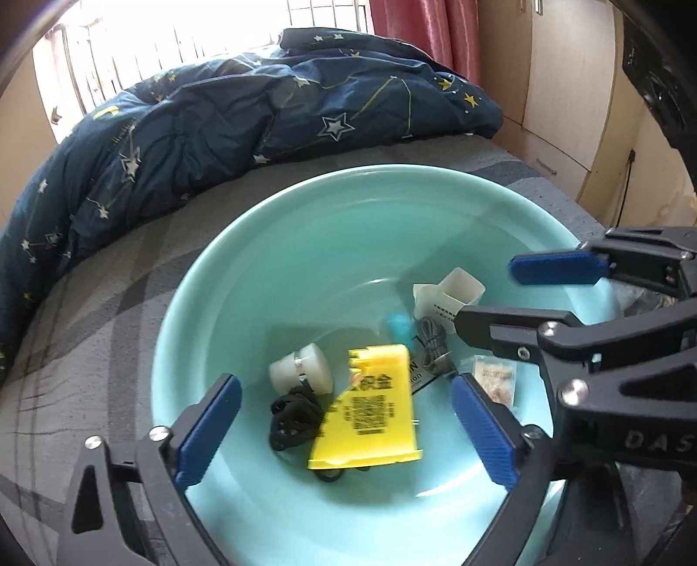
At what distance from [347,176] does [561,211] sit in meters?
0.310

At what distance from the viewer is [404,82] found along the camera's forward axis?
12.87 inches

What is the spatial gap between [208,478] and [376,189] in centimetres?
21.7

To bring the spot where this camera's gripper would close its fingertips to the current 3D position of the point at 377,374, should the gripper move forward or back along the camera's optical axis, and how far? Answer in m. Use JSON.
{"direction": "forward", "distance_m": 0.034}

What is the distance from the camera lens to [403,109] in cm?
35.0

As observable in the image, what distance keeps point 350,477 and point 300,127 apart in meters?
0.430

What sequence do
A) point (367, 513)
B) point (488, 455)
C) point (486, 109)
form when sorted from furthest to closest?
point (486, 109)
point (367, 513)
point (488, 455)

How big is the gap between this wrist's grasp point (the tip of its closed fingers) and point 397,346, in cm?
5.7

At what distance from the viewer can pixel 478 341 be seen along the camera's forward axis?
0.326 feet

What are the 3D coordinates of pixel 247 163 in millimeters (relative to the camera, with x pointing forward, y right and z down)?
(390, -162, -235)

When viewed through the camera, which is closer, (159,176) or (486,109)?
(159,176)

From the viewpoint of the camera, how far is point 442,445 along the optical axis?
0.156 metres

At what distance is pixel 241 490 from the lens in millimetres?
96

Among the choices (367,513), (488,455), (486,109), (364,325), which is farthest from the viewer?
(486,109)

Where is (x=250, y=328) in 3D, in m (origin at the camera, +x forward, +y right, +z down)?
(0.179, -0.065, 0.019)

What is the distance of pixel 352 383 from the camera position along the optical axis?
16.4 cm

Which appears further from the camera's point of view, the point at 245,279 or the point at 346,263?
the point at 346,263

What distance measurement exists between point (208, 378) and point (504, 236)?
22.3cm

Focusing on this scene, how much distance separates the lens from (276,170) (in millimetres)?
399

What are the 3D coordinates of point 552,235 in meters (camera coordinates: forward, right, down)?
(0.138, 0.143, -0.045)

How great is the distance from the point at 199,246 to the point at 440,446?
33.9cm

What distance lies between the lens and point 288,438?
0.144m

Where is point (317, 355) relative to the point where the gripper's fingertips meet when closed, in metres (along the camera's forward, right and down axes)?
(0.046, -0.017, 0.002)

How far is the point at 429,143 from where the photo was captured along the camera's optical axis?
411 millimetres

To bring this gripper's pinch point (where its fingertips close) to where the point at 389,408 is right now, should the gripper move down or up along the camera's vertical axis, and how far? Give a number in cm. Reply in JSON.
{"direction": "down", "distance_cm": 2.9}

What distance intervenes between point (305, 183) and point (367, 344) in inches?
5.32

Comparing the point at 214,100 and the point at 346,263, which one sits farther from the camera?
the point at 214,100
